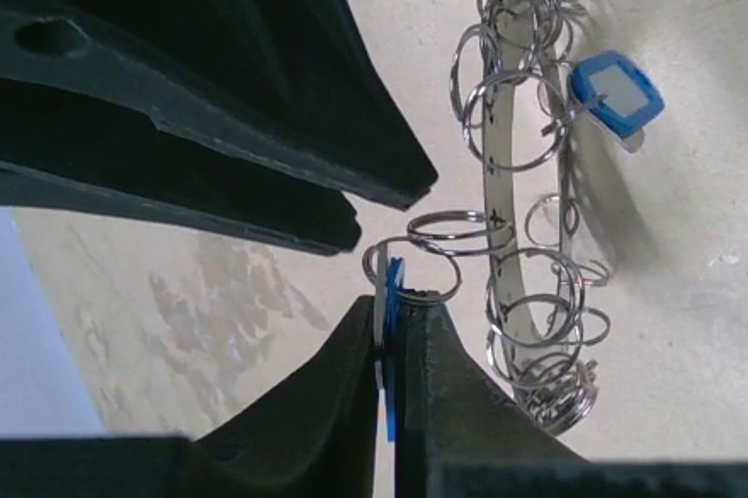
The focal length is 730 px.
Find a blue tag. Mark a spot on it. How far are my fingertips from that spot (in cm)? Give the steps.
Where the fingertips would meet: at (402, 303), depth ≈ 14.8 cm
Blue tag: at (612, 87), depth ≈ 26.4 cm
Forward = object depth - fingertip depth = 26.4 - 14.8 = 11.6 cm
Right of the fingertips ≈ 7.0 cm
Down from the fingertips ≈ -5.9 cm
Total distance = √(forward² + right² + down²) = √(11.6² + 7.0² + (-5.9)²) = 14.8 cm
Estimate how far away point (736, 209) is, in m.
0.255
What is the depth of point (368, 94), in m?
0.153
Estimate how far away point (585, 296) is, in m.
0.299
